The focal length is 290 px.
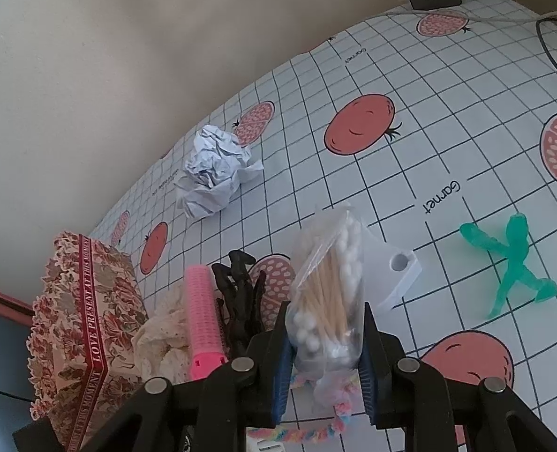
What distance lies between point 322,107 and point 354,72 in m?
0.057

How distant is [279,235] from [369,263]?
0.092m

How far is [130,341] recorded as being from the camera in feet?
0.803

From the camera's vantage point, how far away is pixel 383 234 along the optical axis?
179 mm

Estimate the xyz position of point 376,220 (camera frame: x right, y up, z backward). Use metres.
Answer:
(0.066, 0.004, -0.186)

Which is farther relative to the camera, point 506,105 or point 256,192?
point 256,192

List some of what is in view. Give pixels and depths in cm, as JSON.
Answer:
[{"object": "white wedge", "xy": [391, 278], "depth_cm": 14.7}]

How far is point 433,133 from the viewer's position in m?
0.184

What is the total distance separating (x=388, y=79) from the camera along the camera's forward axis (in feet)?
0.769

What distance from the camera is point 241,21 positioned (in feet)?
1.142

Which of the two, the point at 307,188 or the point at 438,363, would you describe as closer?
the point at 438,363

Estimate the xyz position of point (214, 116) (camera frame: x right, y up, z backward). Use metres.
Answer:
(-0.099, 0.163, -0.403)

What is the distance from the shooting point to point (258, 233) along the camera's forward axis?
24.8 centimetres

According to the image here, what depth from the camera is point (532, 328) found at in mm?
100

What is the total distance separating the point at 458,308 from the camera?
0.132 metres

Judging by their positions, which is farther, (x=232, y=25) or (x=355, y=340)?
(x=232, y=25)

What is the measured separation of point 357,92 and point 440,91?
8.4 cm
